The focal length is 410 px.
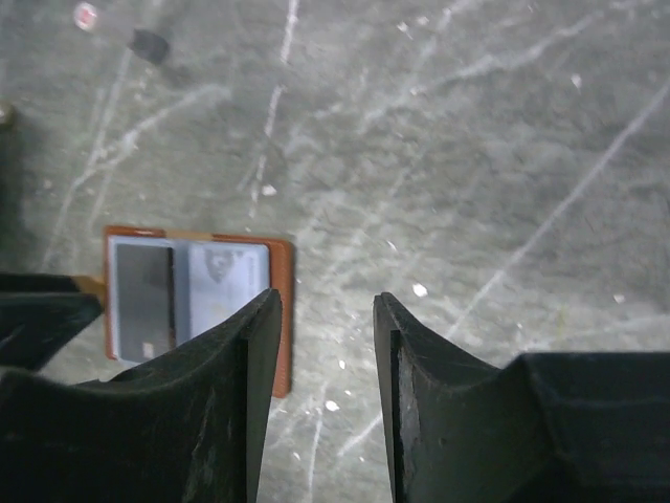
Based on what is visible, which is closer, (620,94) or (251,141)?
(620,94)

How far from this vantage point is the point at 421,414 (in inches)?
2.27

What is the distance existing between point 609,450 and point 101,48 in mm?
371

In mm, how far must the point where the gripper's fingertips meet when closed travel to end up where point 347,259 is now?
99

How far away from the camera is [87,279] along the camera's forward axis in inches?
12.68

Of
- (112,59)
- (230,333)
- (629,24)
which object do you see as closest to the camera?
(230,333)

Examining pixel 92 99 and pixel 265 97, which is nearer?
pixel 265 97

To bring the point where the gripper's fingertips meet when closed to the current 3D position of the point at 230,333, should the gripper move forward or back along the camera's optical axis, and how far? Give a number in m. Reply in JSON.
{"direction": "back", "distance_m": 0.048}

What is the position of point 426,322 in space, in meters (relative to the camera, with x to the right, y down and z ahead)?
(0.048, 0.042, 0.235)

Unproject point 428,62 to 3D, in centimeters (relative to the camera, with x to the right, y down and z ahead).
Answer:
(4.6, -10.0, 22.1)

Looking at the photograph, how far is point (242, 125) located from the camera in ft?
0.866

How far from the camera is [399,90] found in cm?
22.8

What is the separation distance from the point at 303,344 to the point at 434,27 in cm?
19.9

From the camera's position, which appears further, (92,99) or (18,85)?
(18,85)

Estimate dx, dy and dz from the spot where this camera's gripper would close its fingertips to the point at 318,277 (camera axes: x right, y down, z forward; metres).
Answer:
(-0.012, 0.001, 0.106)

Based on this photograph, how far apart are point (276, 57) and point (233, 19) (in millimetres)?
41

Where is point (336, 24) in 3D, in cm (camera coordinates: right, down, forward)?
(-0.4, -12.9, 23.7)

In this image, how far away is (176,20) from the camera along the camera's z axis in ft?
0.899

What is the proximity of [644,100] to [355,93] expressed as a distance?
0.468ft

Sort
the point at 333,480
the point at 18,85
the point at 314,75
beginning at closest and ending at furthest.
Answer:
the point at 314,75, the point at 333,480, the point at 18,85

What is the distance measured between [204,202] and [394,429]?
0.229 metres

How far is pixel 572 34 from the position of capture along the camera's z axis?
19.7 cm

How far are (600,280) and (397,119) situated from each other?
0.134m

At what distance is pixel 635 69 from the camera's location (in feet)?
0.621

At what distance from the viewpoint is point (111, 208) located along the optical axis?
310 millimetres

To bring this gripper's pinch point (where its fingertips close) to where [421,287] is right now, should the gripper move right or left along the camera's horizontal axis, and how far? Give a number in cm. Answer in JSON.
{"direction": "right", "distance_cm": 4.8}

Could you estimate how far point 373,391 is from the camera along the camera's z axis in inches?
9.82
